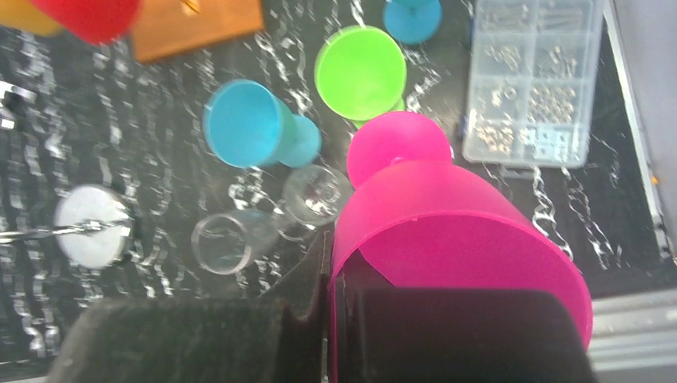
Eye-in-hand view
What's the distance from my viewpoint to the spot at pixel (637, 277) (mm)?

427 millimeters.

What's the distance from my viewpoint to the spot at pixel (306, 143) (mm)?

497 millimeters.

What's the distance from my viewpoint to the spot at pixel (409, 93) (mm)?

469 millimeters.

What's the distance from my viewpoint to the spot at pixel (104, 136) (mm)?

568 millimeters.

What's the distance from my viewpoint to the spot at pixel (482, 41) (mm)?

415 millimeters.

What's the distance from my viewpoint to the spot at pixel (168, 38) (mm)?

514 millimeters.

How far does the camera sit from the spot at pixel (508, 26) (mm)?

411 millimeters.

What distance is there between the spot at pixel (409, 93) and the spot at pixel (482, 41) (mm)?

107 millimeters.

